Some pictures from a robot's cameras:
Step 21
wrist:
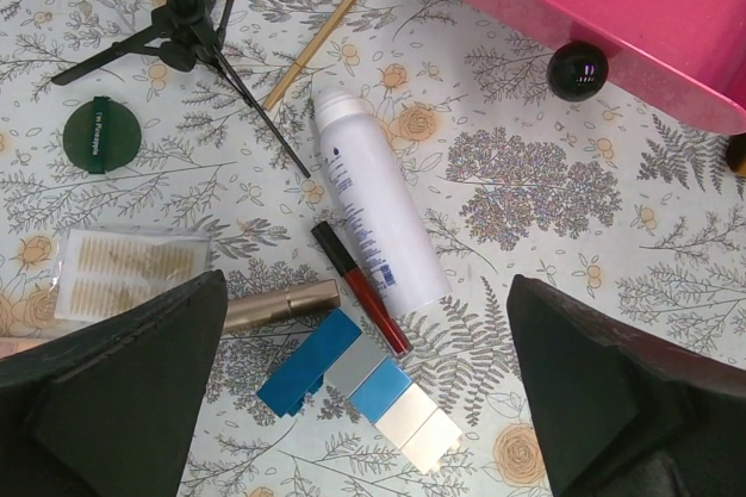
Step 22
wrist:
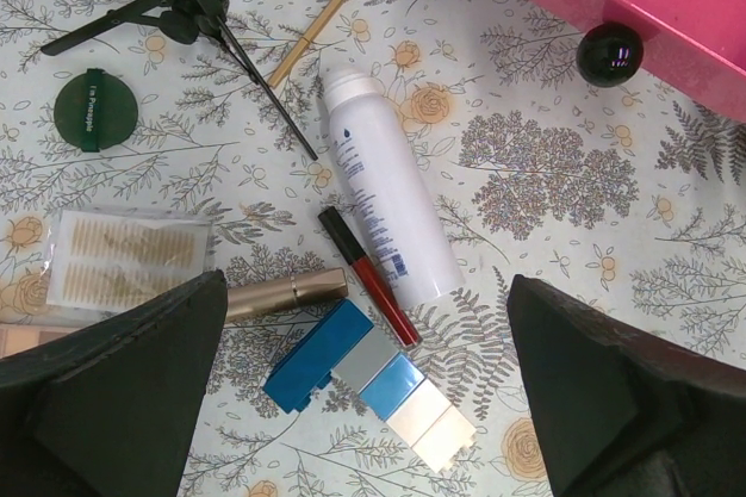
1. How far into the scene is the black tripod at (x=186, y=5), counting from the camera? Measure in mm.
Around 281 mm
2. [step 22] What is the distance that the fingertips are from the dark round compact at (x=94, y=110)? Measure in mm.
Around 261 mm
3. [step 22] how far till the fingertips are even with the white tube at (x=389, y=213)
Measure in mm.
Around 118 mm
